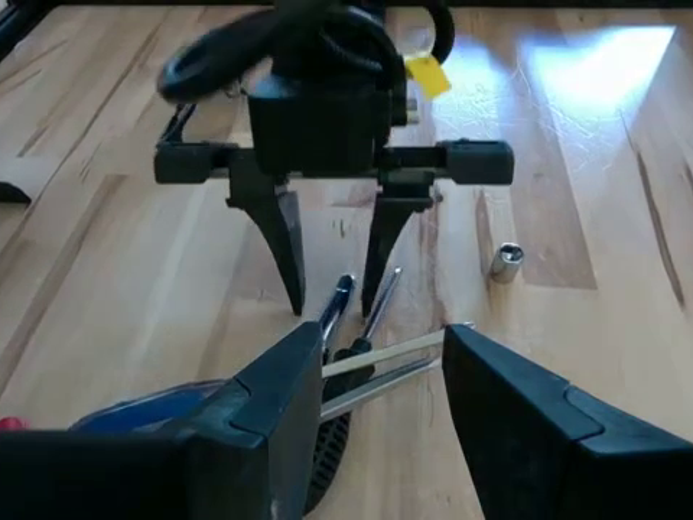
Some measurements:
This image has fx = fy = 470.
distance from camera to the surface at (162, 195)?
A: 34.4 cm
B: 59.8 cm
C: 104.2 cm
Answer:
A
The surface at (628, 208) is how far from the camera?
A: 98.2 cm
B: 32.7 cm
C: 68.1 cm
D: 47.2 cm
Answer:
B
Depth comparison between the surface at (65, 52) and the surface at (266, 467): which is farther?
A: the surface at (65, 52)
B: the surface at (266, 467)
Answer:
A
what's the real distance the surface at (162, 195) to the surface at (114, 402)
A: 7.8 cm
B: 3.9 cm
C: 1.9 cm
D: 15.8 cm
Answer:
D
